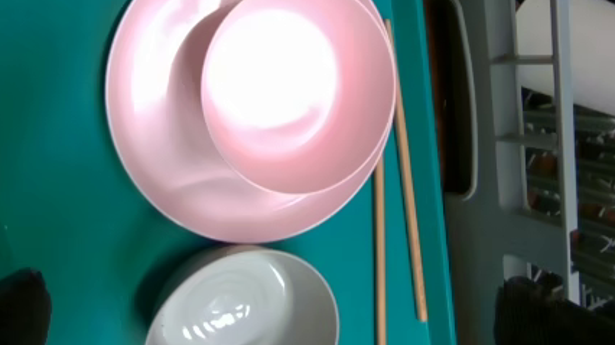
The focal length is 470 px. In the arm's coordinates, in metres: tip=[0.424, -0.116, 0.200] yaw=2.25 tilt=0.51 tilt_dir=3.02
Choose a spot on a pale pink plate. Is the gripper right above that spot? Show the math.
Pale pink plate: at (184, 178)
Where the gripper would land: (149, 154)
Gap right in the image ≈ 0.021 m
Gap up in the image ≈ -0.017 m
Image right, in the arm's axes = (cos(yaw), sin(yaw)) = (cos(2.25), sin(2.25)) = (-0.628, 0.778)
Image up, in the arm's axes = (-sin(yaw), cos(yaw)) = (-0.778, -0.628)
Move = gap right × image right + gap up × image up = 0.021 × (-0.628, 0.778) + (-0.017) × (-0.778, -0.628) = (0.000, 0.027) m
Target = tip + move = (0.424, -0.116) + (0.000, 0.027) = (0.424, -0.089) m
Distance to move = √(0.000² + 0.027²) = 0.027 m
Lined up (within 0.02 m)? 0.027 ≥ 0.02, so no
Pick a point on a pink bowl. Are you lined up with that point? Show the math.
Pink bowl: at (299, 61)
Where the gripper would land: (149, 154)
Gap right in the image ≈ 0.094 m
Gap up in the image ≈ 0.055 m
Image right, in the arm's axes = (cos(yaw), sin(yaw)) = (cos(2.25), sin(2.25)) = (-0.628, 0.778)
Image up, in the arm's axes = (-sin(yaw), cos(yaw)) = (-0.778, -0.628)
Move = gap right × image right + gap up × image up = 0.094 × (-0.628, 0.778) + 0.055 × (-0.778, -0.628) = (-0.102, 0.039) m
Target = tip + move = (0.424, -0.116) + (-0.102, 0.039) = (0.322, -0.077) m
Distance to move = √((-0.102)² + 0.039²) = 0.109 m
Lined up (within 0.02 m)? 0.109 ≥ 0.02, so no
